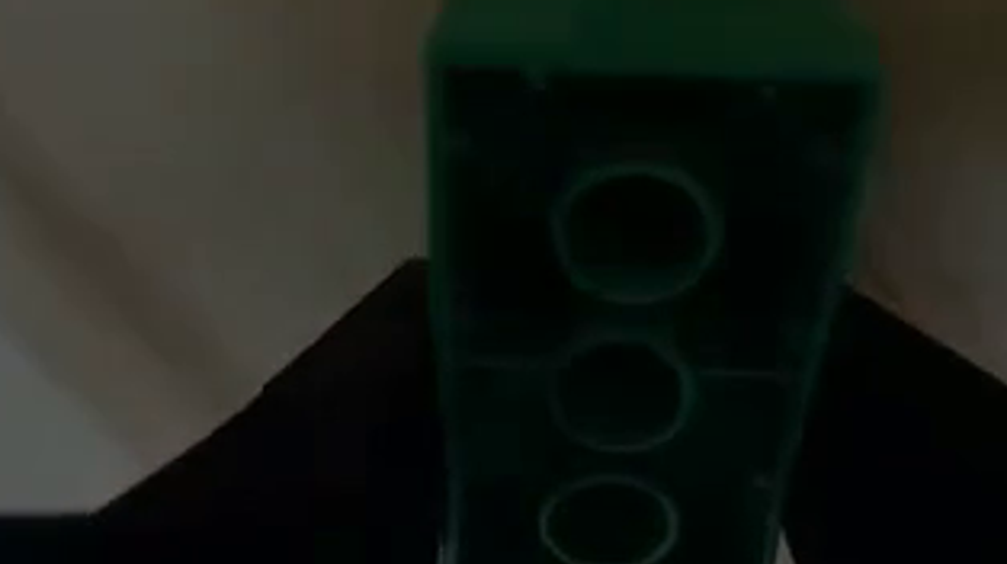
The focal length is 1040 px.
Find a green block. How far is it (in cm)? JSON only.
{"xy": [652, 94], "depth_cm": 7.0}
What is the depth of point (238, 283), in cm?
12.1
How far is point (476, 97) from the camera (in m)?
0.071
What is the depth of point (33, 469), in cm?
13.7
